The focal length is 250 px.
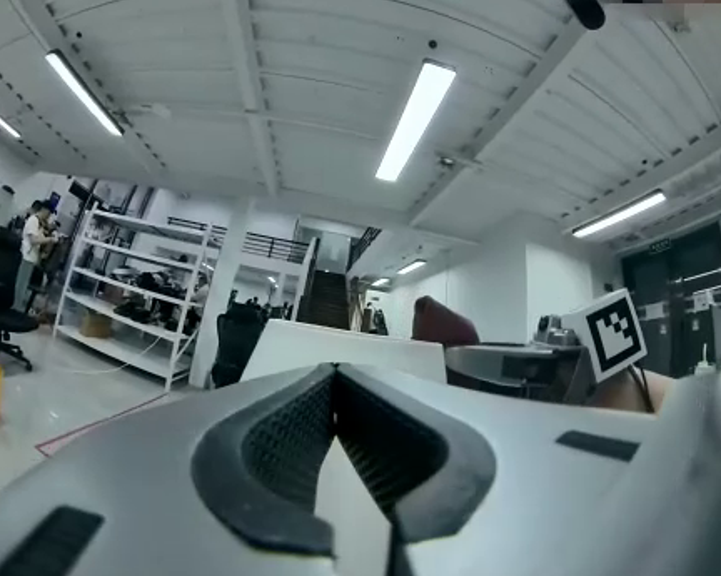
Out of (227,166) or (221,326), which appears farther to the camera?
(227,166)

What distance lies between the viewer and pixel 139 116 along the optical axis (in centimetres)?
183.1

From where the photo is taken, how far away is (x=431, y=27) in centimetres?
105.8

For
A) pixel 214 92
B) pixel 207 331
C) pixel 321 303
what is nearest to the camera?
pixel 214 92

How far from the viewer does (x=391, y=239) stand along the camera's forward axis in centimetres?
458.8

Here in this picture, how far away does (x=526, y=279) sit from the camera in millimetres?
2827

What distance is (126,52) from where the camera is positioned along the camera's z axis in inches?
40.20

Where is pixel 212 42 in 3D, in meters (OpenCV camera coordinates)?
(-1.086, -1.828, 1.143)

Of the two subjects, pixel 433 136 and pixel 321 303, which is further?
pixel 321 303

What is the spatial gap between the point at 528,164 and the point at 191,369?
447.5cm

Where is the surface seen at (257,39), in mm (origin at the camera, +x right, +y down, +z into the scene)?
(-699, -1762, 1168)

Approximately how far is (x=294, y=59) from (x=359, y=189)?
6.250ft

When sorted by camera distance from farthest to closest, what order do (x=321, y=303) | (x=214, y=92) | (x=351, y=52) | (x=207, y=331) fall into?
(x=321, y=303) > (x=207, y=331) > (x=214, y=92) > (x=351, y=52)

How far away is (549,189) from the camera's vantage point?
2491 millimetres

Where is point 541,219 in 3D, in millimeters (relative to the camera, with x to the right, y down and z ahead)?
(2509, -844, 3036)

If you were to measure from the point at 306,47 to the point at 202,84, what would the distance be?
3.598 ft

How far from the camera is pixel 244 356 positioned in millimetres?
2312

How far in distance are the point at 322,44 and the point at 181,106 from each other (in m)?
1.700

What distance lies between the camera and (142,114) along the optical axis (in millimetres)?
1806

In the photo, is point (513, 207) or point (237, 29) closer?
point (237, 29)

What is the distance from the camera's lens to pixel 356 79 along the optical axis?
153.1cm

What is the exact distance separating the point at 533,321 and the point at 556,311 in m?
0.444

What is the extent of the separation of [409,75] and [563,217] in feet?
9.721
